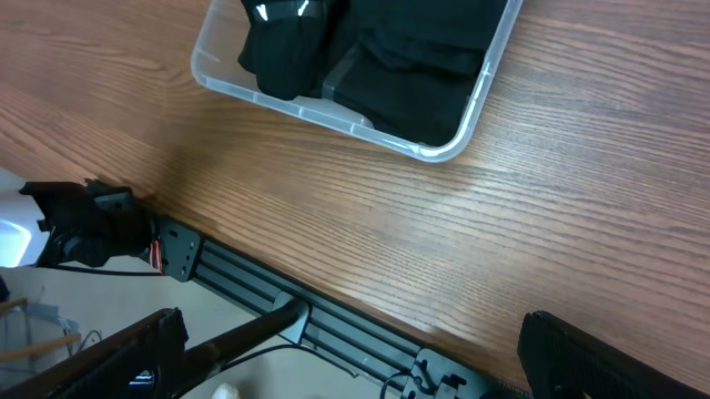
Q: Quick one: in the hand's frame, is the container at x=220, y=73 up or down from the tool line, and how far (cm)? Round it.
A: 3 cm up
Q: How far must the end effector move forward until its tips are level with the container at x=220, y=73 (cm)? Round it.
A: ~31 cm
Q: Should the hand be moved left or right to match up with the container at x=220, y=73?
A: Left
